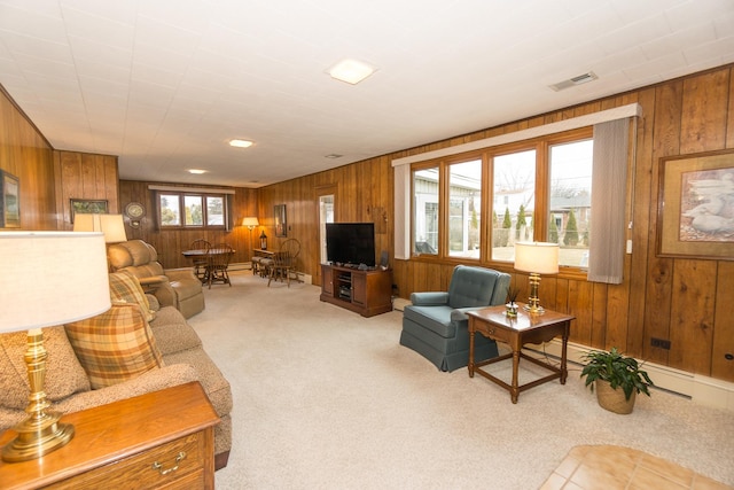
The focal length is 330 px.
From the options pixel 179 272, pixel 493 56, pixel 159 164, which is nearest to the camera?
pixel 493 56

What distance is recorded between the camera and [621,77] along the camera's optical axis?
8.31 feet

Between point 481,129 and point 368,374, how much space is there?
3.02m

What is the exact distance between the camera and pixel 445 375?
293 centimetres

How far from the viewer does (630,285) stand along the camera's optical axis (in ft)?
9.30

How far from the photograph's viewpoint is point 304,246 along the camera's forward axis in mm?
7605

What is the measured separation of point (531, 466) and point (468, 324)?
3.95 feet

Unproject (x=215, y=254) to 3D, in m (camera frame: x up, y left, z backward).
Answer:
(-0.20, 3.37, -7.23)

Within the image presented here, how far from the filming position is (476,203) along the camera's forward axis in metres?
4.11

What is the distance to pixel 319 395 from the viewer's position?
8.62 feet

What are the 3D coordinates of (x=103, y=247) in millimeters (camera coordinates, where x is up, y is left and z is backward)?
(-8, 887, -1101)

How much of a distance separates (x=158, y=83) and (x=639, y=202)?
13.4ft

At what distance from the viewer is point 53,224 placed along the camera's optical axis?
4.50m

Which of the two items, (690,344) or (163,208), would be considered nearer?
(690,344)

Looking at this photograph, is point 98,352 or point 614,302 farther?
point 614,302

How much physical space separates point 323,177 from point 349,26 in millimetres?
4965

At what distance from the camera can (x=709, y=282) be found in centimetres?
248

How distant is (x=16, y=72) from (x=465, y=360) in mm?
4288

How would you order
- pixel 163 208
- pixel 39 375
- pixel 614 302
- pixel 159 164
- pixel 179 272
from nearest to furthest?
pixel 39 375, pixel 614 302, pixel 179 272, pixel 159 164, pixel 163 208

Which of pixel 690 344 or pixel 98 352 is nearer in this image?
pixel 98 352

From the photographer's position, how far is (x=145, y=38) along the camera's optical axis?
197 cm

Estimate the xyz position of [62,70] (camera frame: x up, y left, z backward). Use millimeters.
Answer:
(1273, 2224, -2385)

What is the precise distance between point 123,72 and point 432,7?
7.43ft
